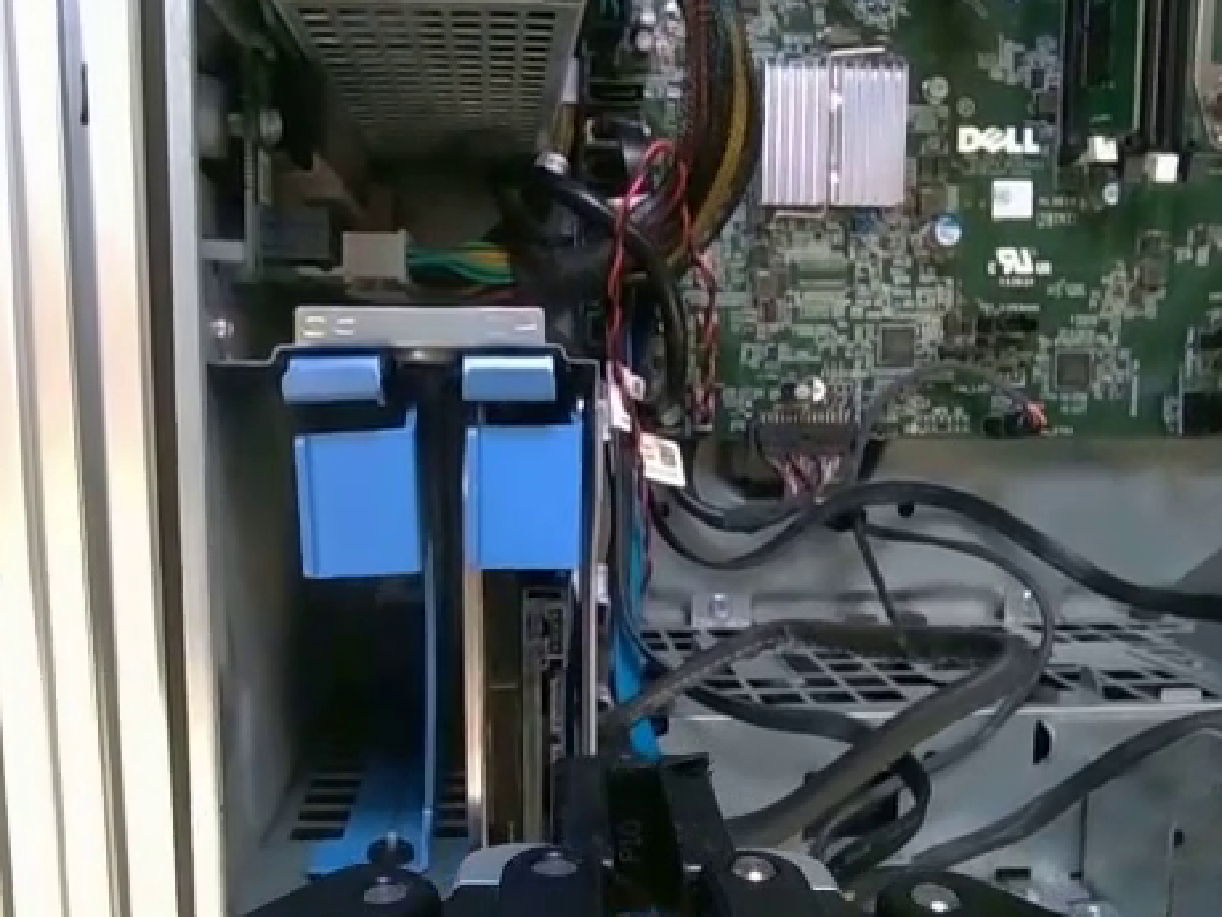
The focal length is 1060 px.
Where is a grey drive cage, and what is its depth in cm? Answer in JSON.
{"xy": [410, 325], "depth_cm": 18.5}
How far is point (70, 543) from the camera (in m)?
0.34
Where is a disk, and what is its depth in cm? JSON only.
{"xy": [527, 490], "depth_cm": 19.0}
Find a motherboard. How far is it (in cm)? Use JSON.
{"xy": [1026, 176], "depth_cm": 32.7}
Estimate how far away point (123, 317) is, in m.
0.33
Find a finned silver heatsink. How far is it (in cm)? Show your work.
Location: (832, 126)
Opposite edges: (832, 54), (832, 208)
Size in the image = 208 - 54 = 154 px
Real size ~ 4.6 cm
Distance = focal length * real size / size in the image = 1060 * 4.6 / 154 = 31.7 cm
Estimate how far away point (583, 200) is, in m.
0.24
